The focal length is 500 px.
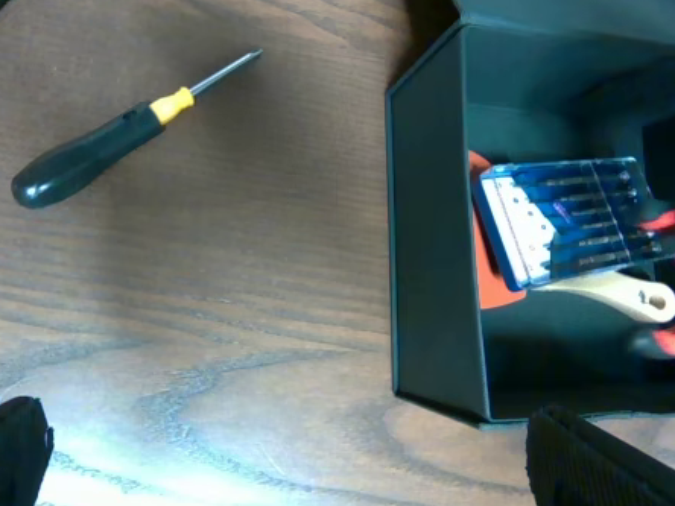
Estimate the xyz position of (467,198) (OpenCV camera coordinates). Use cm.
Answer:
(5.7, -2.4, 22.6)

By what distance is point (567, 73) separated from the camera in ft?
0.937

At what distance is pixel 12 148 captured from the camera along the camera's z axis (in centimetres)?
23.2

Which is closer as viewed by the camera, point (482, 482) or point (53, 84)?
point (53, 84)

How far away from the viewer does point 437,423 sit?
0.960 ft

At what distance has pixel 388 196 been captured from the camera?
0.294m

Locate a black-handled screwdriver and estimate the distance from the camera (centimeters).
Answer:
(129,120), 24.0 centimeters

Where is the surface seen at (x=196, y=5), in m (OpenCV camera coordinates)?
(-0.080, -0.140, 0.273)

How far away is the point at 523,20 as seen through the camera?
9.51 inches

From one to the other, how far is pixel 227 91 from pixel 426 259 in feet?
0.468

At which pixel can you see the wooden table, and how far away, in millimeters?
[181, 330], 250 millimeters

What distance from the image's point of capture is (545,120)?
341mm

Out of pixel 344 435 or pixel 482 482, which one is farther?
pixel 482 482

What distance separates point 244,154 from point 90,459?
0.176m

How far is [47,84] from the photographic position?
24.1cm

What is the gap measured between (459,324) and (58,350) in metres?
0.192

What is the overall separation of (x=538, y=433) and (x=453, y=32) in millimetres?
197

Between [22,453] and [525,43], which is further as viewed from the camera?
[525,43]

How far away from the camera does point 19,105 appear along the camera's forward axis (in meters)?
0.235
